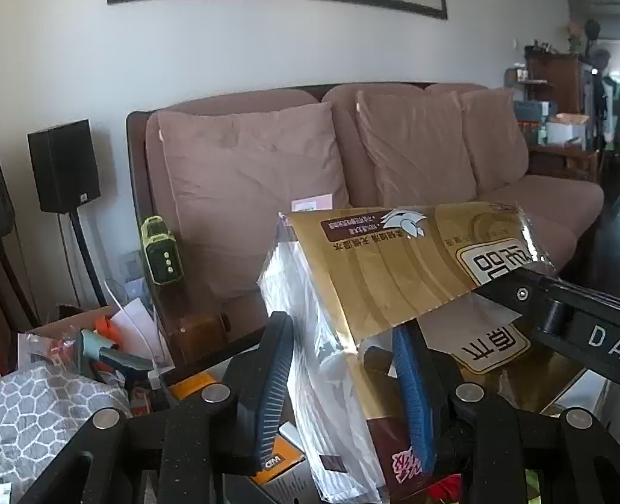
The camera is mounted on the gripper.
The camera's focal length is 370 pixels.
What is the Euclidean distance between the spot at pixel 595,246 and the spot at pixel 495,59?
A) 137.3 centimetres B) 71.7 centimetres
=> A)
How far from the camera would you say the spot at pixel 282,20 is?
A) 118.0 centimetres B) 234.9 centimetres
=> A)
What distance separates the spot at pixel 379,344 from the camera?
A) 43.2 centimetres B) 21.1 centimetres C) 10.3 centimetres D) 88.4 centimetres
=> C)
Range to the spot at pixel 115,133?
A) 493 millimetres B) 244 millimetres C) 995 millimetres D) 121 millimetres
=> C)
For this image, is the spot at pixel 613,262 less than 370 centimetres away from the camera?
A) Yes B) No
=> A)
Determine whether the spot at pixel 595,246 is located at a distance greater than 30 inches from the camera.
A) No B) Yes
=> B)
